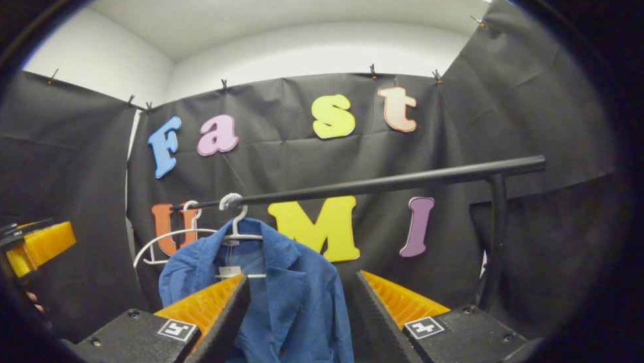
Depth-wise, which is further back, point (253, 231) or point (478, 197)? Point (478, 197).
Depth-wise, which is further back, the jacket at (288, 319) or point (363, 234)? Point (363, 234).
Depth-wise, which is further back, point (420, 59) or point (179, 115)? Point (420, 59).
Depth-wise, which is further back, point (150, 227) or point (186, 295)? Point (150, 227).
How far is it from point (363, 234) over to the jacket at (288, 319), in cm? 53.3 centimeters.
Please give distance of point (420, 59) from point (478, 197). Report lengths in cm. 152.9 centimeters.
